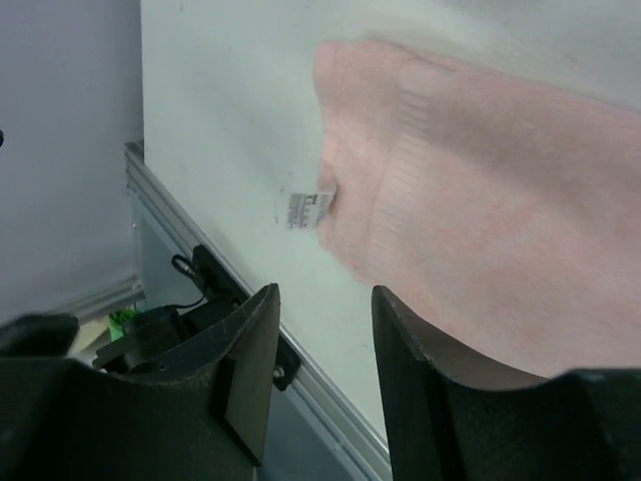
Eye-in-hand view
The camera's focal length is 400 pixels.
> I'd like to know the distance between the surface at <324, 312> and the surface at <235, 413>. (in centimeters) Leave out the unit.
28.9
> Which has the lower depth value, the surface at <77, 243> or the surface at <525, 145>?
surface at <525, 145>
> What's the depth of the surface at <324, 312> in this frame (centimeters)? Leave out the unit.
36.6
> Of the two, the surface at <573, 116> and the surface at <318, 133>, which is closest to the camera?
surface at <573, 116>
> In terms of depth, which comes first from the camera: the surface at <235, 413> or the surface at <144, 137>?
surface at <235, 413>
